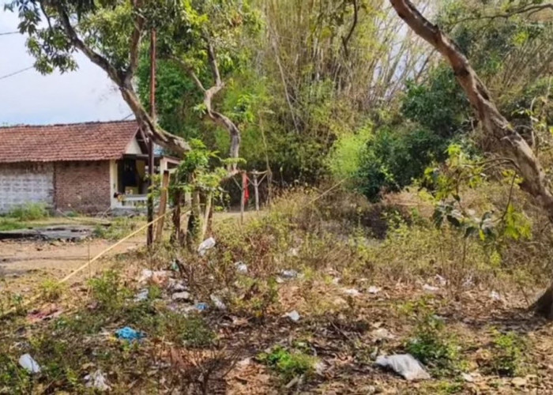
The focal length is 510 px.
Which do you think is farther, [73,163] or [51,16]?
[73,163]

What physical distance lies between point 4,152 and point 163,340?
18903mm

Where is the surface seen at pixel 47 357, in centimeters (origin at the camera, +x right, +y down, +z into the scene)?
(-143, 100, 317)

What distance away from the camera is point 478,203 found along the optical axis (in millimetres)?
8141

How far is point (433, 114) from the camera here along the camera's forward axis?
38.4ft

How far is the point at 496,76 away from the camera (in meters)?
12.3

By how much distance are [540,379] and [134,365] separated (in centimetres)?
247

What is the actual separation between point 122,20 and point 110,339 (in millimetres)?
5856

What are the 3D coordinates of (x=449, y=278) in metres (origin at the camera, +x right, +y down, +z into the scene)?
(1.81, 0.84, 5.28)

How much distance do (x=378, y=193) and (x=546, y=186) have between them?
8.28 meters

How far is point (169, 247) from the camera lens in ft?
22.0

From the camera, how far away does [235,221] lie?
8516 mm

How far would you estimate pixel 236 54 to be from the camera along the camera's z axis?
9.82 metres

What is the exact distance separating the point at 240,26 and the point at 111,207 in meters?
10.9

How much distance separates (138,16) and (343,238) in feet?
14.6

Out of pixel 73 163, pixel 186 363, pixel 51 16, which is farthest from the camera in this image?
pixel 73 163

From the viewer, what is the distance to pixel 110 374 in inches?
117

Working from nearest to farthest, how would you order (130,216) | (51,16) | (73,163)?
(51,16), (130,216), (73,163)

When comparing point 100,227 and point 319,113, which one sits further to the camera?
point 319,113

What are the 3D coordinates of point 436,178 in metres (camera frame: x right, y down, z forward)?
(1.20, -0.15, 3.82)

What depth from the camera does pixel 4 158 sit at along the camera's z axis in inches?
755

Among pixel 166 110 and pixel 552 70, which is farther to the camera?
pixel 166 110

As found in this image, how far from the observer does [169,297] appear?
4742 mm
